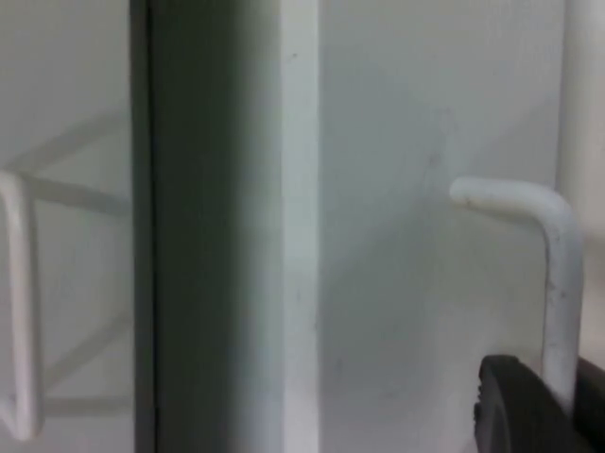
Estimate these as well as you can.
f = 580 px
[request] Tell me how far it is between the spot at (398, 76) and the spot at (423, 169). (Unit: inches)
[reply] ~0.8 in
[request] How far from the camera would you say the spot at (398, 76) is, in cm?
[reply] The depth is 11.6 cm.
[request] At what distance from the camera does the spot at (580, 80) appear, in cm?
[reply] Looks like 17.0 cm.
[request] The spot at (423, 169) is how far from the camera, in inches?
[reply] About 4.8 in.
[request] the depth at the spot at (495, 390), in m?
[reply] Roughly 0.104 m.
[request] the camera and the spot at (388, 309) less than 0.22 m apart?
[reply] yes
